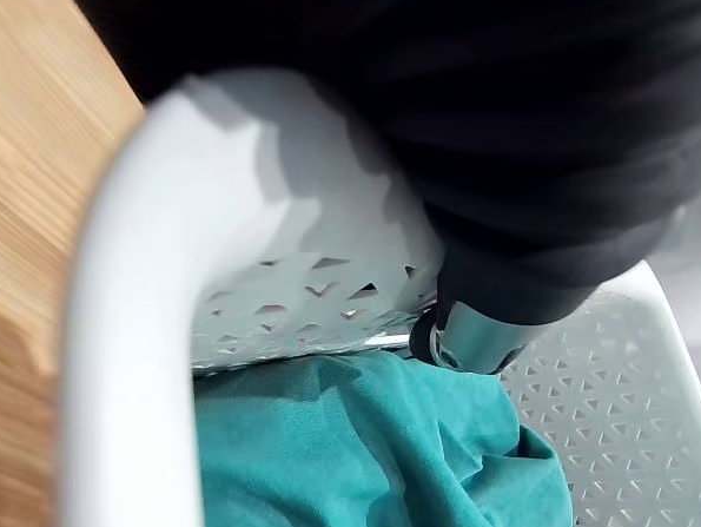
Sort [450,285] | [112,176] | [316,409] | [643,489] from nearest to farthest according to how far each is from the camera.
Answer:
1. [112,176]
2. [450,285]
3. [316,409]
4. [643,489]

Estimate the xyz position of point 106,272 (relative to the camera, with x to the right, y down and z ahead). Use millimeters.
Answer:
(-31, 1, 45)

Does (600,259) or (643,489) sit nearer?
(600,259)

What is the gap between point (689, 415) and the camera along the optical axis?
16.2 centimetres

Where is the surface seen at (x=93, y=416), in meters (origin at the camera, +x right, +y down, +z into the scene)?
(-0.029, 0.017, 0.039)

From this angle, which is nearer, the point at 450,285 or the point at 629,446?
the point at 450,285

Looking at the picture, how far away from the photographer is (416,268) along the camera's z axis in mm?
72

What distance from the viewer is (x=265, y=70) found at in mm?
58

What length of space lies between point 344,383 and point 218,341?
4.0 cm

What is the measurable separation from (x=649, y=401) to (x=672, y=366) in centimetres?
2.0

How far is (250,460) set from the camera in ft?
0.28

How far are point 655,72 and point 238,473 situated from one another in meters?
0.11

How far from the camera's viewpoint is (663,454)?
0.17 m

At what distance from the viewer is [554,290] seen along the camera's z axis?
6.2cm

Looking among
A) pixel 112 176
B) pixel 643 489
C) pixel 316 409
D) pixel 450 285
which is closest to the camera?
pixel 112 176

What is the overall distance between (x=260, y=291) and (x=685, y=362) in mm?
208

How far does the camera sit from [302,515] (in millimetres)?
84

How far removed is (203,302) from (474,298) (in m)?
0.05

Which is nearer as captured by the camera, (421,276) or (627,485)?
(421,276)

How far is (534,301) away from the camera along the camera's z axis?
0.07m

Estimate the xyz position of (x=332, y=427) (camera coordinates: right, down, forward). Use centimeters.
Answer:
(-0.5, 4.7, 9.9)

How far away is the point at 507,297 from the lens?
6.6 cm

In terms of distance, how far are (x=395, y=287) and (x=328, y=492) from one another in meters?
0.06
